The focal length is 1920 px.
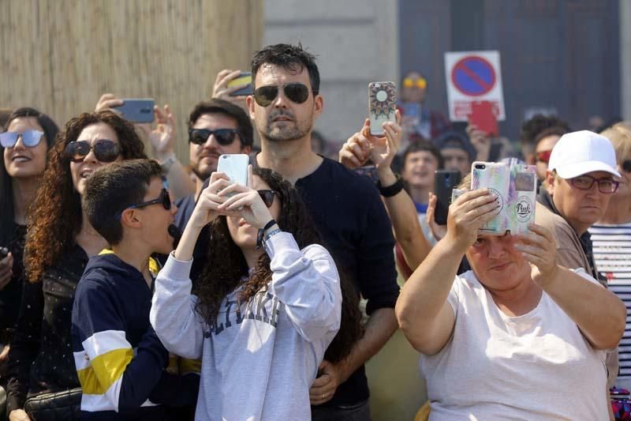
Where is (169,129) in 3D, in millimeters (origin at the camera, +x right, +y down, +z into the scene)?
(-786, -432, 10305)

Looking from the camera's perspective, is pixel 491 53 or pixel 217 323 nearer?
pixel 217 323

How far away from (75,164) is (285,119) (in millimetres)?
1012

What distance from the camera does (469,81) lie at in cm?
1452

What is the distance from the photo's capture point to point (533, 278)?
6379 millimetres

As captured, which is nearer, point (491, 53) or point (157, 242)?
point (157, 242)

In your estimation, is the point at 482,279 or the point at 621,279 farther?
the point at 621,279

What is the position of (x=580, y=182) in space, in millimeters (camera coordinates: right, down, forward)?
(1102, -115, 7988)

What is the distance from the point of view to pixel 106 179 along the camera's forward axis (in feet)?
23.6

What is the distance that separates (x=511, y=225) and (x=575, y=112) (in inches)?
938

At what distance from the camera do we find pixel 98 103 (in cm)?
973

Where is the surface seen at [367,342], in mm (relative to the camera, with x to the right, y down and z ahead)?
(201, 505, 7352)

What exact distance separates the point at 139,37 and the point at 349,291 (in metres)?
3.97

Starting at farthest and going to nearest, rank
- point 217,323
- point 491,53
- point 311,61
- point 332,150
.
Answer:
point 332,150 → point 491,53 → point 311,61 → point 217,323

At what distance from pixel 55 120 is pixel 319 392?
4.39 metres

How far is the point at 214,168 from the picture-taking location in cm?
946

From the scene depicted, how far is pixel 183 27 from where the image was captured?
10.6 metres

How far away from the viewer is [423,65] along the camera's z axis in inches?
1149

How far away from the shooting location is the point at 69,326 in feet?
23.7

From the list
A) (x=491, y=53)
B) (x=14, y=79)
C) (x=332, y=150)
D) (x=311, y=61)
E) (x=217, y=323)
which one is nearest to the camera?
(x=217, y=323)

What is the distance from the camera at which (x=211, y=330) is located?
21.9ft

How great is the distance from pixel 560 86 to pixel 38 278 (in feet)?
75.0

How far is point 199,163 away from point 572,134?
224 cm
